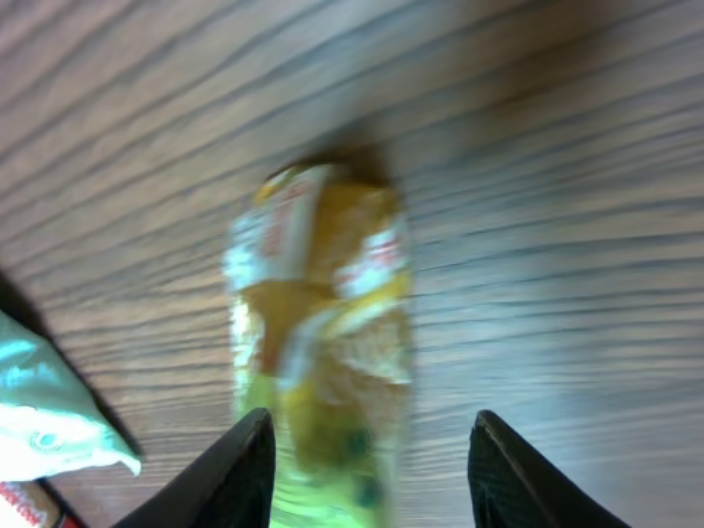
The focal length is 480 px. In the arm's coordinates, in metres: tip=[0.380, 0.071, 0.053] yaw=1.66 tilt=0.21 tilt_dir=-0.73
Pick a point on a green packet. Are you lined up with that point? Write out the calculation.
Green packet: pixel (0, 409)
Going straight down, the gripper lands at: (385, 350)
Offset right in the image ≈ -0.142 m
Offset up in the image ≈ -0.059 m
Image right, in the arm's axes = (cos(yaw), sin(yaw)) = (cos(1.66), sin(1.66)) = (-0.089, 0.996)
Image up, in the arm's axes = (-sin(yaw), cos(yaw)) = (-0.996, -0.089)
Move = offset right × image right + offset up × image up = -0.142 × (-0.089, 0.996) + (-0.059) × (-0.996, -0.089) = (0.071, -0.136) m
Target = tip + move = (0.380, 0.071) + (0.071, -0.136) = (0.451, -0.065) m
Length of the move = √(0.071² + (-0.136)²) = 0.153 m
Lined up (within 0.02 m)? 0.153 ≥ 0.02, so no
